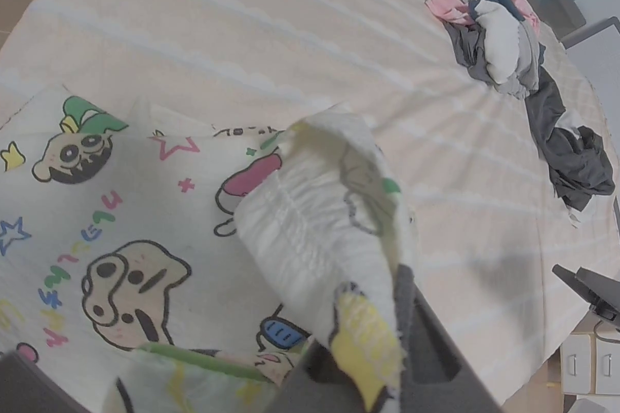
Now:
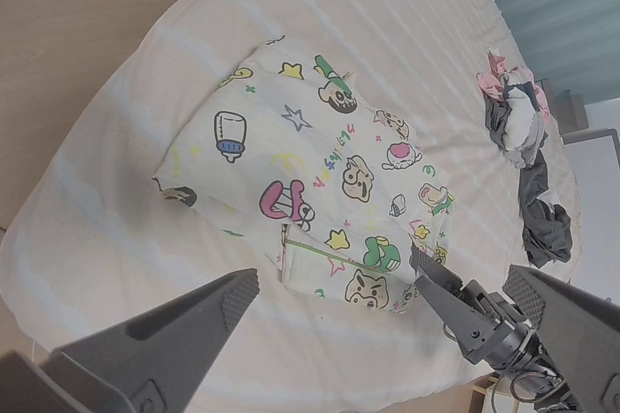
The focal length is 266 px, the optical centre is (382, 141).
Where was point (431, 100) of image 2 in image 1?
[347, 62]
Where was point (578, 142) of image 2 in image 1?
[581, 42]
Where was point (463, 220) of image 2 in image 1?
[455, 214]
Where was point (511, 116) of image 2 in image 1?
[488, 38]
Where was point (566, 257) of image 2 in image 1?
[609, 189]
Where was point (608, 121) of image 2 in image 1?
[605, 10]
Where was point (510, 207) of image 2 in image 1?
[525, 153]
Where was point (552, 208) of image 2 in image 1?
[577, 133]
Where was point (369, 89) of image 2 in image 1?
[207, 95]
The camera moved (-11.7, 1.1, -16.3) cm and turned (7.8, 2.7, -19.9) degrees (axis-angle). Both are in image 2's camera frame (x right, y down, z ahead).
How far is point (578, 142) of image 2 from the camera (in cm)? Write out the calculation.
Same point in image 1: (581, 42)
Lens distortion: too large to triangulate
Depth by eye ≈ 175.9 cm
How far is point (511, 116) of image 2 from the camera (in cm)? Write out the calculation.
Same point in image 1: (488, 38)
Lens distortion: too large to triangulate
Depth by eye ≈ 63.9 cm
